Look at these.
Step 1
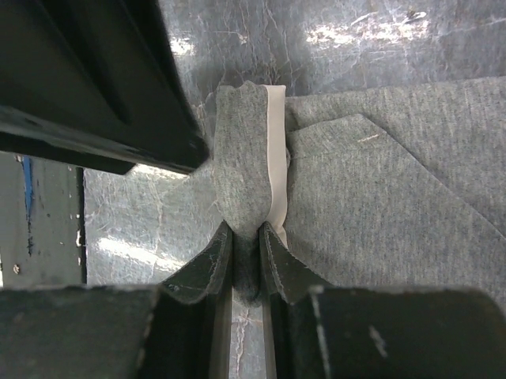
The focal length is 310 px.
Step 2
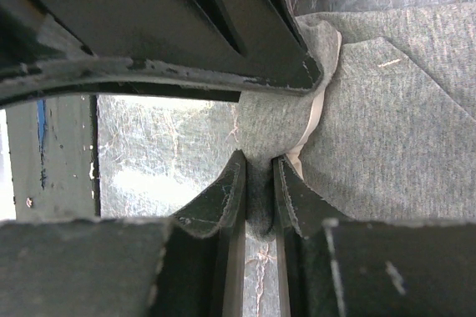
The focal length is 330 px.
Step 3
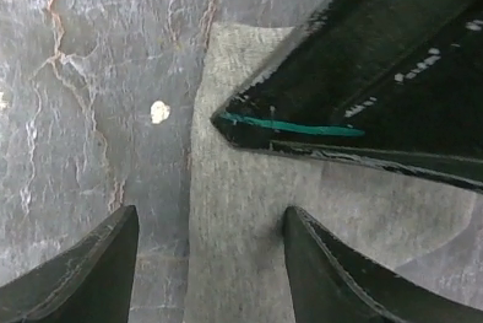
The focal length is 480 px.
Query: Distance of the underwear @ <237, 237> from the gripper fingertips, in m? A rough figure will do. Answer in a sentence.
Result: I'd put it at 0.03 m.
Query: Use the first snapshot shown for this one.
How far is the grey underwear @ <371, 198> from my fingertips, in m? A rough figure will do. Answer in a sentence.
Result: That's about 0.06 m.
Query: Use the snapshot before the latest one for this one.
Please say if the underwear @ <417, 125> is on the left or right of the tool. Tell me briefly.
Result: Right for the underwear @ <417, 125>.
